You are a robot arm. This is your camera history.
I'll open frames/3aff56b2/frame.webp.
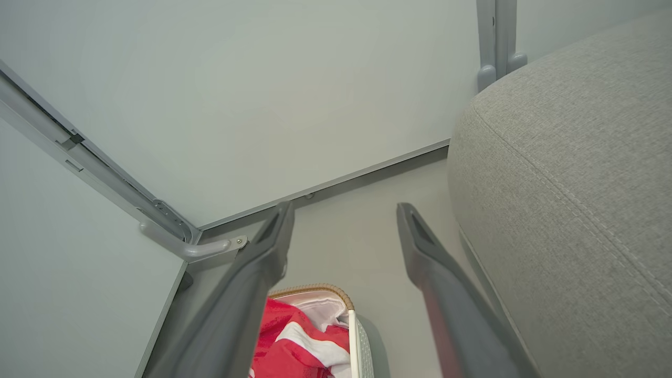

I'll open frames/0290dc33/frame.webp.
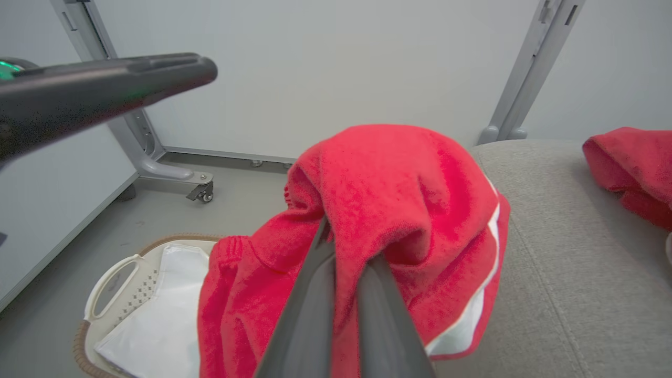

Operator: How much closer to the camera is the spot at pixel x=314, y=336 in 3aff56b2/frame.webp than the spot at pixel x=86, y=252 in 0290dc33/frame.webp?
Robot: 24.5 cm
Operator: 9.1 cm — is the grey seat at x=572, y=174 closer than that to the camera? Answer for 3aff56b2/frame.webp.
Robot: No
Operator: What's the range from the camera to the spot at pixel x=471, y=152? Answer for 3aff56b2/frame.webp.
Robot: ~32.1 cm
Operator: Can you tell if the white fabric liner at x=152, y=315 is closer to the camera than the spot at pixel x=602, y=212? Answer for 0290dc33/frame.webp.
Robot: No
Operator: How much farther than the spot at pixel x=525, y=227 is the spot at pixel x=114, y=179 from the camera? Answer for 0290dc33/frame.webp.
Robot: ~37.2 cm
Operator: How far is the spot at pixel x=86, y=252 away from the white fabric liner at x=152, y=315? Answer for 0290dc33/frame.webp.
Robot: ~35.3 cm
